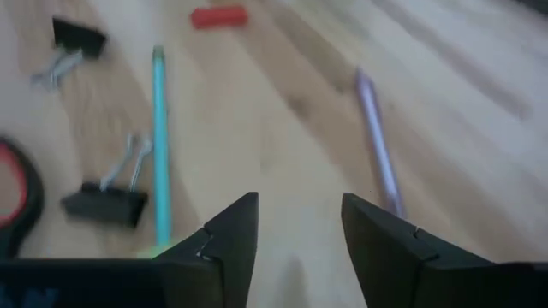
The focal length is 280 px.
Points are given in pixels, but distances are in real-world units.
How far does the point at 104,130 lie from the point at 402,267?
0.174 meters

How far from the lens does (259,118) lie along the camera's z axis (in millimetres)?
191

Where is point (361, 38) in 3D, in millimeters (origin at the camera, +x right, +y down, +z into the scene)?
(84, -113, 267)

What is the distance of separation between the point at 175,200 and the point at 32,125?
0.329ft

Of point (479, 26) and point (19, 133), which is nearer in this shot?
point (19, 133)

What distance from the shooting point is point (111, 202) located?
13.4 centimetres

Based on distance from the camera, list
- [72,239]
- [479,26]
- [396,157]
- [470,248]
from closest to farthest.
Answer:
[72,239], [470,248], [396,157], [479,26]

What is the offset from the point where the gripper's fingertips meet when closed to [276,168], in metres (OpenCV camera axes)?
(-0.010, -0.011, 0.062)

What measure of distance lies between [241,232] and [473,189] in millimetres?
178

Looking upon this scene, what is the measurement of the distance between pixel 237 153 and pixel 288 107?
0.055m

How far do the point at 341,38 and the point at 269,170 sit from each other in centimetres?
16.5

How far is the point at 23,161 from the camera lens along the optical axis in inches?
5.64

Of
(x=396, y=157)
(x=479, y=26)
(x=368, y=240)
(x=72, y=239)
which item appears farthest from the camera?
(x=479, y=26)

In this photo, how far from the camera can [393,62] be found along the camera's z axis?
25.2 centimetres

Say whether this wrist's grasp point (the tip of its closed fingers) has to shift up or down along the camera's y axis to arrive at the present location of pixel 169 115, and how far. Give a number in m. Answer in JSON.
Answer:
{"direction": "up", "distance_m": 0.045}

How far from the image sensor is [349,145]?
189 millimetres

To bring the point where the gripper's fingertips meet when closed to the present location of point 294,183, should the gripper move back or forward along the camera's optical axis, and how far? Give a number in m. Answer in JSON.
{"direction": "forward", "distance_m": 0.057}

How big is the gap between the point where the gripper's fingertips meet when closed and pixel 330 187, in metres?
0.063

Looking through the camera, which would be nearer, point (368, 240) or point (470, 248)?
point (368, 240)

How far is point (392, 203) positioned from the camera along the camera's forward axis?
0.164m

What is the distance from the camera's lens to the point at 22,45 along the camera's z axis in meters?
0.199

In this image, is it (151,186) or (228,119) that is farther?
(228,119)

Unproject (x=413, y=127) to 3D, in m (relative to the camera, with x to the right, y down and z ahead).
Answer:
(0.104, -0.021, 0.208)

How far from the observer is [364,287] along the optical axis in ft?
0.285

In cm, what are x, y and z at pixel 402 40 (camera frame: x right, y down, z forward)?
(12.8, -11.5, 27.7)

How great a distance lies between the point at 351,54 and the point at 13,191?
0.255 m

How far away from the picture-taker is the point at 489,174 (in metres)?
0.192
